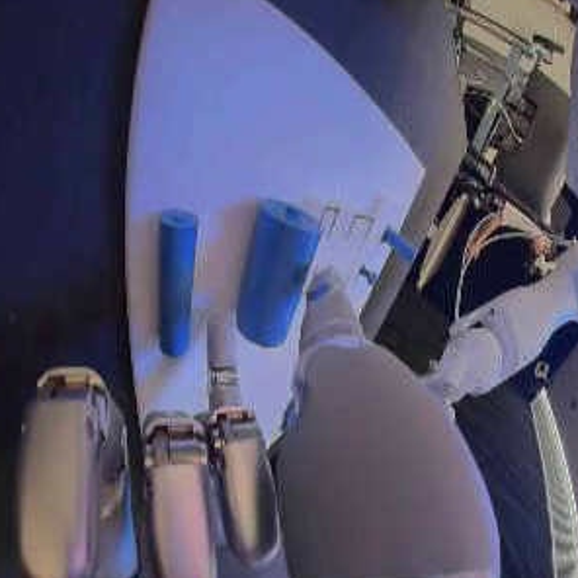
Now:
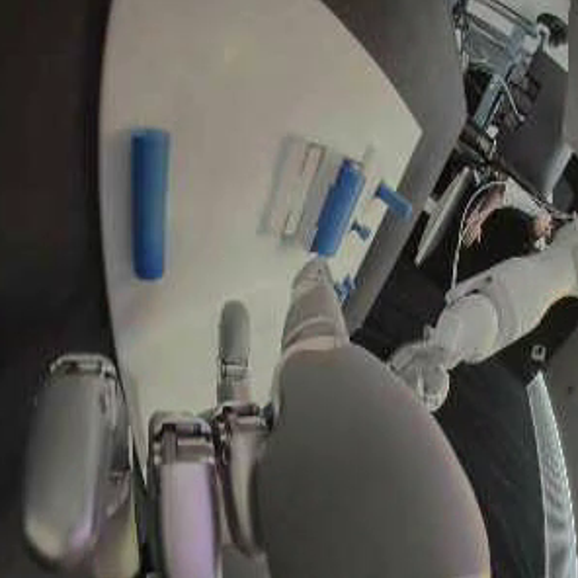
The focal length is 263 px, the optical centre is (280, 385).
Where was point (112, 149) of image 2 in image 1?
[140, 233]
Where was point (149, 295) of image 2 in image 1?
[172, 363]
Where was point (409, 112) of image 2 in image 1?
[413, 154]
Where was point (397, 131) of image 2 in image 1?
[402, 176]
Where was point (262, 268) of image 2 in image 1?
hidden
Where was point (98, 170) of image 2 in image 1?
[124, 251]
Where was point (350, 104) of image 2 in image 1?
[360, 161]
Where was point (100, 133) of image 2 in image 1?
[126, 217]
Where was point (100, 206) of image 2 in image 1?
[127, 285]
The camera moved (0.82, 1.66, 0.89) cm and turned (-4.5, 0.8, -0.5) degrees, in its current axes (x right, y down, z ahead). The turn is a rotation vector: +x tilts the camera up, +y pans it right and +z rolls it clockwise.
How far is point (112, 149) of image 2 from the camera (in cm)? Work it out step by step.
Same point in image 1: (140, 233)
Lens distortion: too large to triangulate
Estimated depth ≈ 6.9 cm
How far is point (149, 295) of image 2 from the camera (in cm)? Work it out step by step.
Same point in image 1: (172, 363)
Lens distortion: too large to triangulate
Estimated depth ≈ 12.5 cm
